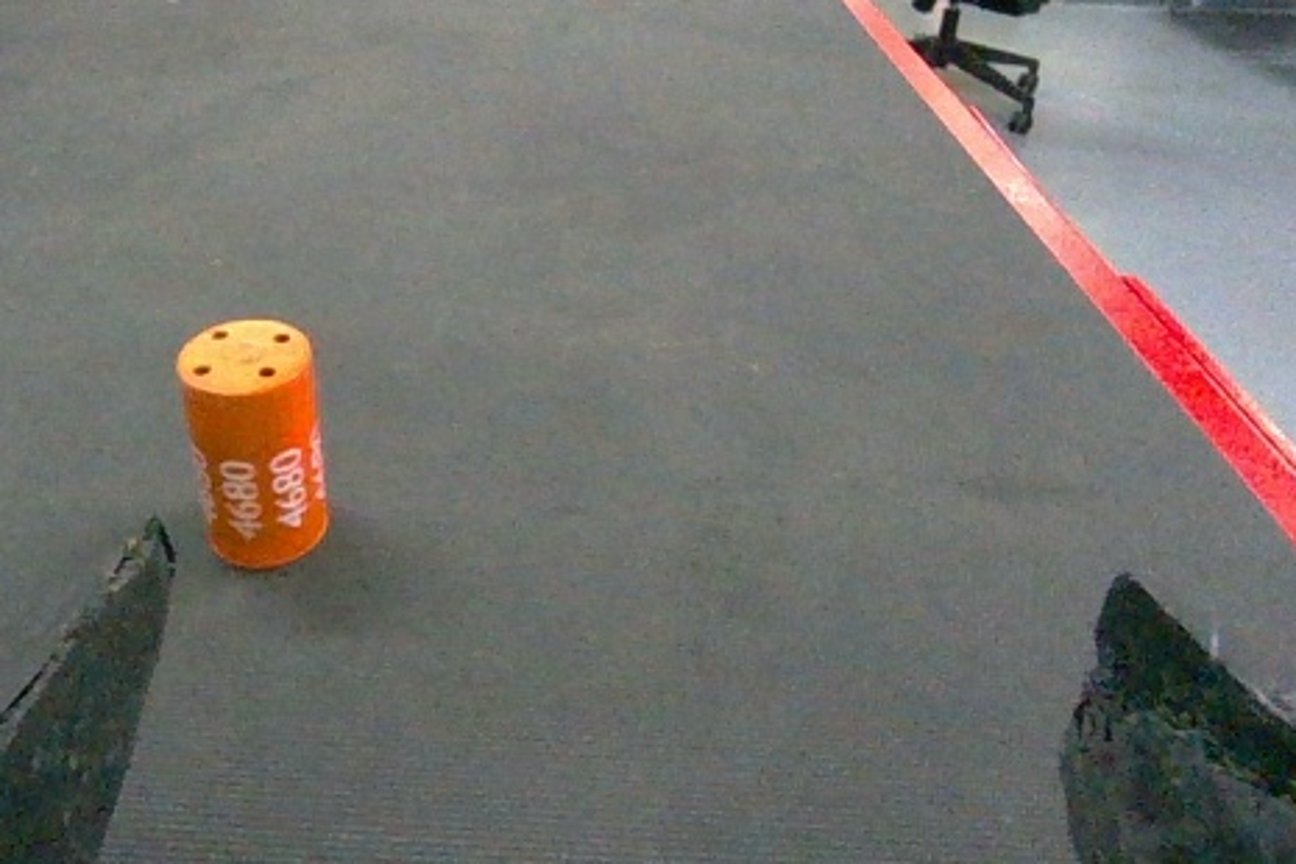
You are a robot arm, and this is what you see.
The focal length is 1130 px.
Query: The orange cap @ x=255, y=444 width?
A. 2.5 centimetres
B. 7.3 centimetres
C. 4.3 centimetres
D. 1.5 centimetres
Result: C
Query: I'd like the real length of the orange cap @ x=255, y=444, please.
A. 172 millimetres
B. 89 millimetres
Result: B
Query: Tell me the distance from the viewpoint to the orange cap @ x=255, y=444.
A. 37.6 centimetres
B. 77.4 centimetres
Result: A
